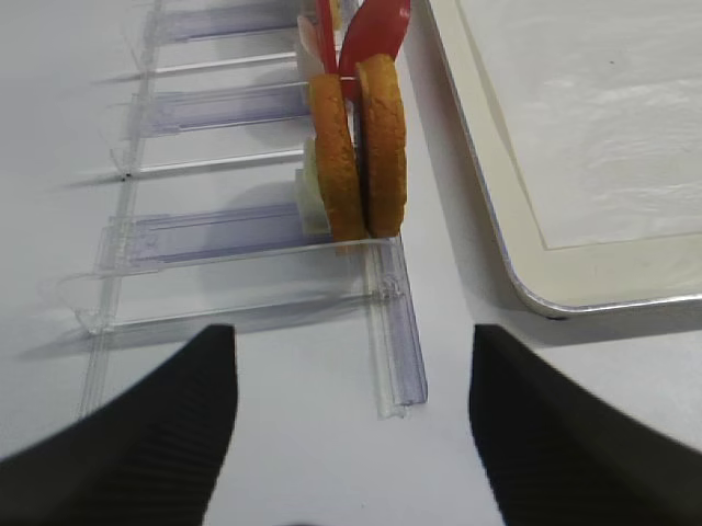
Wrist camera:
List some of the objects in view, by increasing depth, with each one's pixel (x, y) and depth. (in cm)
beige tray: [567, 282]; 30.9 cm
clear acrylic rack: [262, 264]; 33.1 cm
red plastic spoon: [325, 27]; 33.9 cm
red plastic spoon: [380, 26]; 35.6 cm

